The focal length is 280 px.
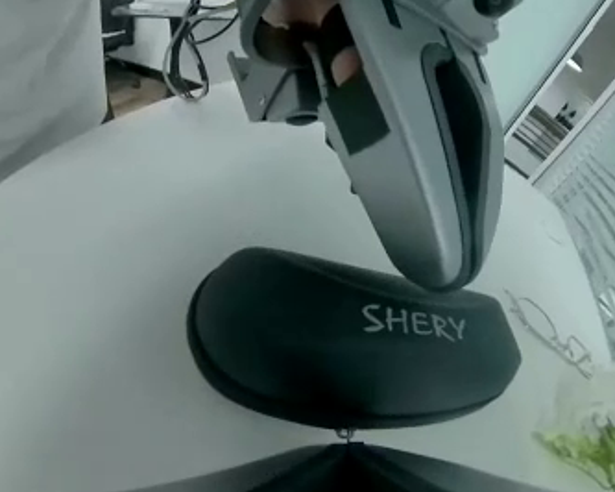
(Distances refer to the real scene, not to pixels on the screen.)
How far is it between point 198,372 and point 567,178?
880mm

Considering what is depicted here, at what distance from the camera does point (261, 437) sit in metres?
0.111

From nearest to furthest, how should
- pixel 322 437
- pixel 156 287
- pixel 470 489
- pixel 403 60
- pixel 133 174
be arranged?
pixel 470 489, pixel 403 60, pixel 322 437, pixel 156 287, pixel 133 174

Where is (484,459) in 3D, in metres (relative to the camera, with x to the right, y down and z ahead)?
(0.107, 0.126, 0.116)

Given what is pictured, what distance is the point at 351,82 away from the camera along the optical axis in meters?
0.087

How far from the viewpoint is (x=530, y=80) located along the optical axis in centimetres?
118.8

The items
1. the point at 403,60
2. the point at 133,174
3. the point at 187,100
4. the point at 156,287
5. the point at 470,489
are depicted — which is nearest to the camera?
the point at 470,489

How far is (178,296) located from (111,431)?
7.8 cm

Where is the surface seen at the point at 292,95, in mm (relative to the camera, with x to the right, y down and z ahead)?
(-8, -72, 131)

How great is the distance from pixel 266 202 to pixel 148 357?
138 millimetres

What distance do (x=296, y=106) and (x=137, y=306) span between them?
0.434ft

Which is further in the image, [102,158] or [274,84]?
[102,158]

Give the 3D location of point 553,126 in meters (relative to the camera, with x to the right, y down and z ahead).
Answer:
(1.348, -0.762, 1.232)

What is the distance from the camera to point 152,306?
14.6 cm

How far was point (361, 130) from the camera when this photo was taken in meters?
0.089

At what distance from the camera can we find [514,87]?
1.267 meters

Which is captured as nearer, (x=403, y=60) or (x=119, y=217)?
(x=403, y=60)

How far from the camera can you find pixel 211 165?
237 mm

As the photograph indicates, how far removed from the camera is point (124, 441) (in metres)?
0.098

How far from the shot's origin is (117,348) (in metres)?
0.127

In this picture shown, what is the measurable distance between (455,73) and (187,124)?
250mm

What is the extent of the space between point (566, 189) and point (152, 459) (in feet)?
2.931

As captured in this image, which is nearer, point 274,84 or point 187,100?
point 274,84
